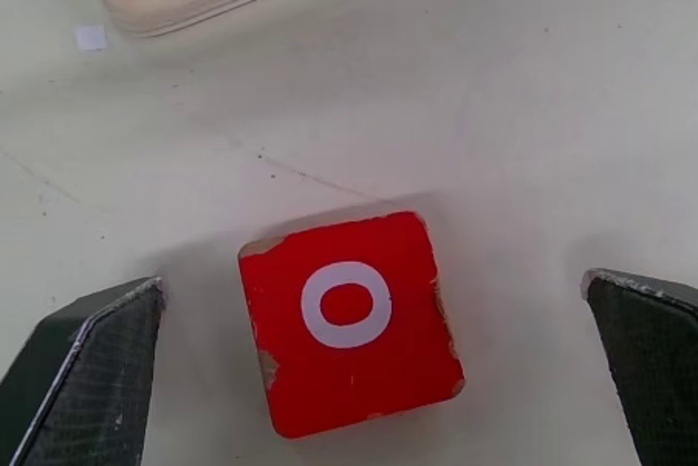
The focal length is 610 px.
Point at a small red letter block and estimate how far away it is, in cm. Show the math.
Pixel: (353, 339)
Endpoints: (325, 226), (372, 417)
Apparent size = √((372 - 325)² + (417 - 226)²) = 197 px
Real size ≈ 3.0 cm
Depth = focal length · real size / apparent size = 610 · 3.0 / 197 = 9.3 cm
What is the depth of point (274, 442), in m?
0.097
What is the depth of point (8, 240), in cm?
10.3
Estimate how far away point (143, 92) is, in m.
0.107
